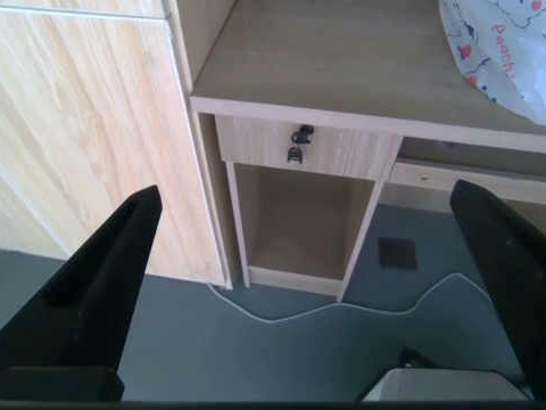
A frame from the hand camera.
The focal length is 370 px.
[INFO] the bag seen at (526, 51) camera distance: 50 centimeters
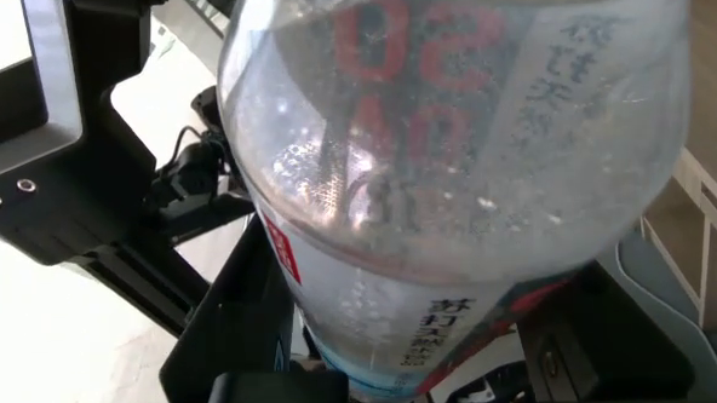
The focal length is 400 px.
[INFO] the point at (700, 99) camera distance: 61 centimeters
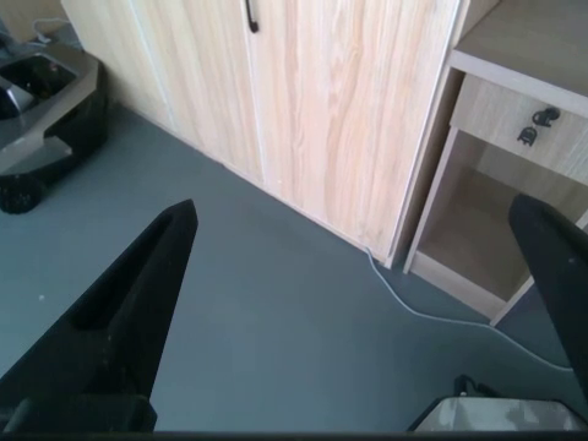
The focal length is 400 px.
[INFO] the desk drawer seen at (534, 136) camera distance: 66 centimeters
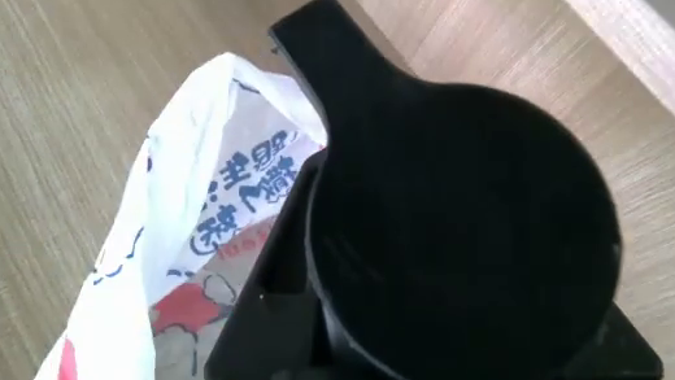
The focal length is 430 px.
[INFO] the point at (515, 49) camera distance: 41 centimeters
